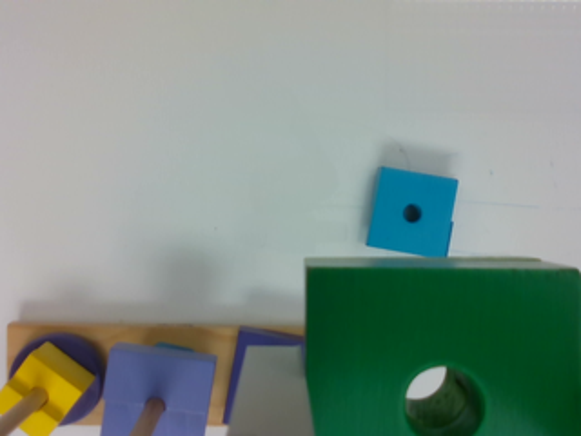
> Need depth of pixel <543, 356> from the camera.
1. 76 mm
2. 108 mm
2.
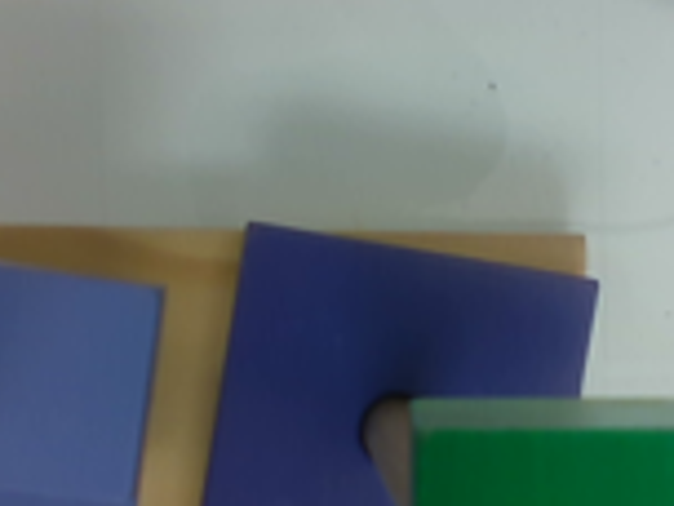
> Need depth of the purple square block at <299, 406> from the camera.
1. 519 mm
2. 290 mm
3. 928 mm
2.
